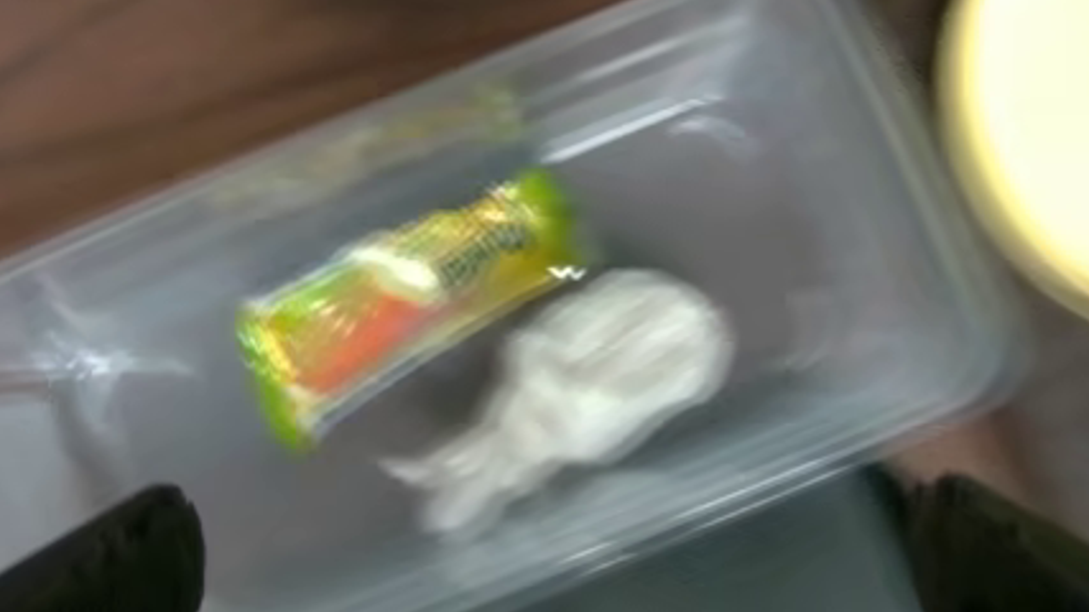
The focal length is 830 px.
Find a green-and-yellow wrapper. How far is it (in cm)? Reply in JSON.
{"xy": [424, 281], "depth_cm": 30.7}
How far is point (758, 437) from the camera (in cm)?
30.0
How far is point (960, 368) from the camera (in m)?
0.298
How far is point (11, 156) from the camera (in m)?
0.357
